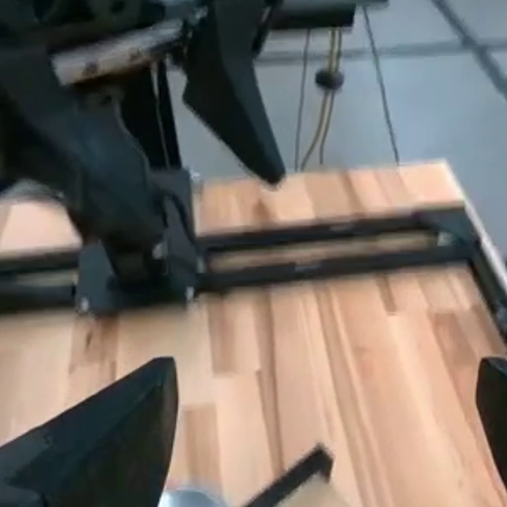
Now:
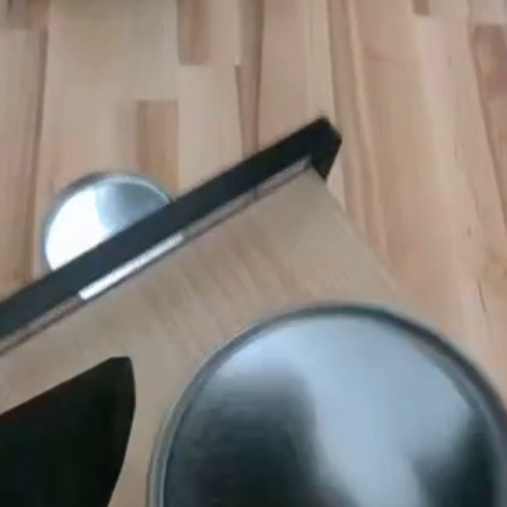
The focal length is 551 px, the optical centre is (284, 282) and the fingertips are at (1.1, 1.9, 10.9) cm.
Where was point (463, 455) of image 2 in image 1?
out of view
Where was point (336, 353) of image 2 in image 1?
out of view
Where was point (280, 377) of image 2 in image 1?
out of view
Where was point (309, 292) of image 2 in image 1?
out of view
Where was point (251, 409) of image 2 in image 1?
out of view
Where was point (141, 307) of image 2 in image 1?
out of view
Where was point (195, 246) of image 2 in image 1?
out of view
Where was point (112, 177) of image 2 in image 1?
[172, 489]
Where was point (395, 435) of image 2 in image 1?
out of view
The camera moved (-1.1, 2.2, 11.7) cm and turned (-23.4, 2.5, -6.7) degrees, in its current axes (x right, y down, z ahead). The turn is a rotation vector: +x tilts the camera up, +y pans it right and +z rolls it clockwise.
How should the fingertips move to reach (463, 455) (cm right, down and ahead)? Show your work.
Same point in image 1: out of view, so can't triangulate
Estimated depth ≈ 10.1 cm
Right of the camera = (x - centre x) × depth / focal length = (463 - 284) × 10.1 / 551 = 3.3 cm
Down from the camera = (y - centre y) × depth / focal length = (455 - 282) × 10.1 / 551 = 3.2 cm
Offset = (right, down, depth) - fingertips = (3.3, 3.2, 10.1) - (1.1, 1.9, 10.9) = (2.2, 1.3, -0.8) cm
Would closing now pinch that exact spot? maybe
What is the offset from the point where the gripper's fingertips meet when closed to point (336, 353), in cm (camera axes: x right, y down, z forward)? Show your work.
Same point in image 1: out of view, so can't triangulate
Estimated depth ≈ 10.4 cm
Right of the camera = (x - centre x) × depth / focal length = (336 - 284) × 10.4 / 551 = 1.0 cm
Down from the camera = (y - centre y) × depth / focal length = (353 - 282) × 10.4 / 551 = 1.3 cm
Offset = (right, down, depth) - fingertips = (1.0, 1.3, 10.4) - (1.1, 1.9, 10.9) = (-0.1, -0.6, -0.5) cm
Would closing now pinch that exact spot? yes
